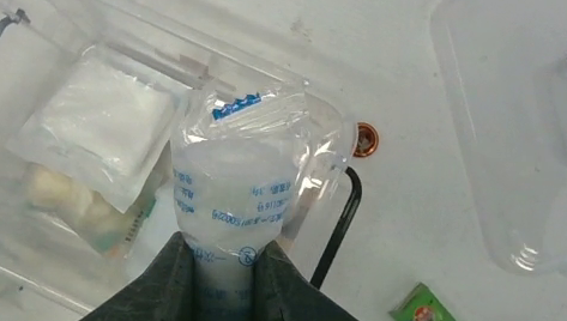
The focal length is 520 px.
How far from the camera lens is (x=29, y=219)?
15.04 inches

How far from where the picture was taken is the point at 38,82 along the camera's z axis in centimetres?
38.8

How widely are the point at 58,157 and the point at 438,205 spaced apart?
277 mm

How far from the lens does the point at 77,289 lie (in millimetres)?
381

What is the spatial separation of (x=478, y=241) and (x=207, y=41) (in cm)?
25.5

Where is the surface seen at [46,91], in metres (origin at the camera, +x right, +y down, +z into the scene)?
(-0.184, -0.053, 0.388)

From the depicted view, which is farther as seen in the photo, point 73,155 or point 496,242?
point 496,242

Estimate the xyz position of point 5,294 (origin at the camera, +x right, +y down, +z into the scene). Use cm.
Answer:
(-21.4, 10.3, 37.7)

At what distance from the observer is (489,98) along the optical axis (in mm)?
411

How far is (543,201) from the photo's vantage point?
1.342 ft

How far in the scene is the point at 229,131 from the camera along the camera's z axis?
0.127 meters

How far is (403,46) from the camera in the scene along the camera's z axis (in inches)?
16.10

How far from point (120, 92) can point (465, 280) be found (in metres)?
0.291

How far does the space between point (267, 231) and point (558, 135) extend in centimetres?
35.6

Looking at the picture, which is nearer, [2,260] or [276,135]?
[276,135]

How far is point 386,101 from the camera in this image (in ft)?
1.331

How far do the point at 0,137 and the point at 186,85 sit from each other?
0.151 meters

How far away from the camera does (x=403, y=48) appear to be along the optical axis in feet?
1.341

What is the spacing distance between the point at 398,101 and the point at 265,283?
0.321m

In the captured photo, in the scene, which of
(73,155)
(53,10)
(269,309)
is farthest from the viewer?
(53,10)

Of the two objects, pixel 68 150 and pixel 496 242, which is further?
pixel 496 242

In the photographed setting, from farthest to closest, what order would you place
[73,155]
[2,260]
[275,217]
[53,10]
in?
[53,10] → [2,260] → [73,155] → [275,217]

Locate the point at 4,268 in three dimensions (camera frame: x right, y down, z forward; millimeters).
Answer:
(-202, 78, 354)
